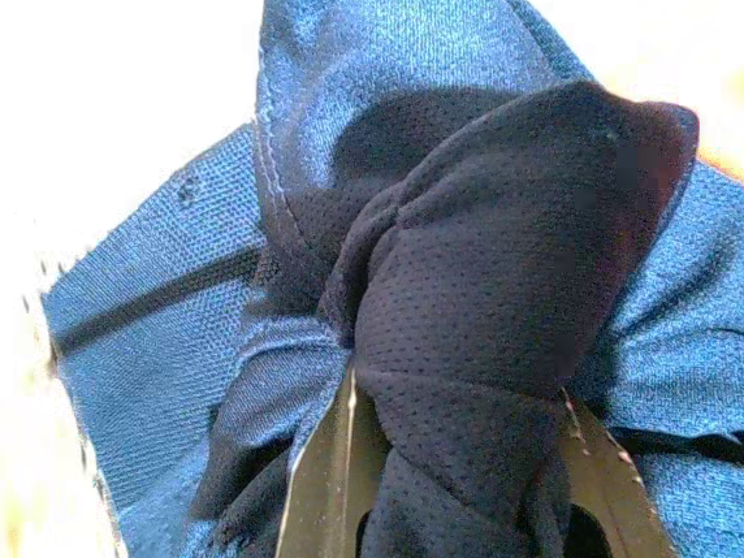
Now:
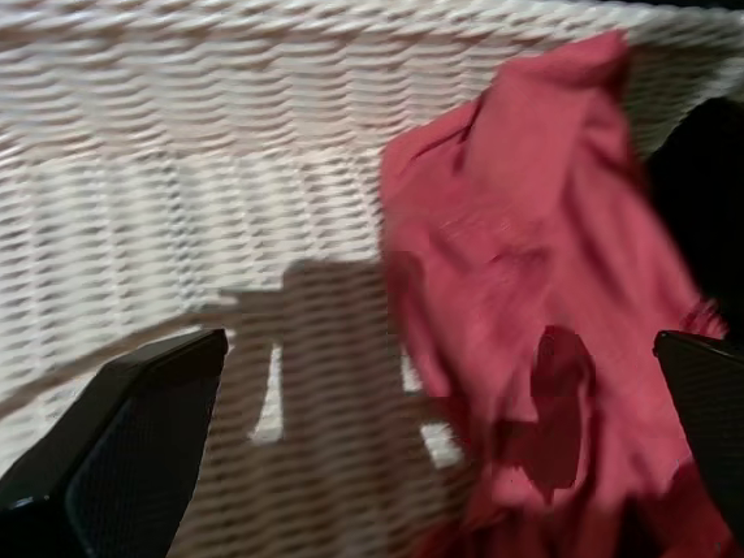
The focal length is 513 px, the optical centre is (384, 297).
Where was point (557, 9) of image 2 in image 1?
out of view
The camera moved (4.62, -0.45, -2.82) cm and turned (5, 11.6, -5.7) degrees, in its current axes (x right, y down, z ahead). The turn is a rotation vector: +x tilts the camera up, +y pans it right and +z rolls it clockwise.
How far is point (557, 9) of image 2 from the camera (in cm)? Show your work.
In image 1: out of view, so can't triangulate
Estimated depth ≈ 17.4 cm
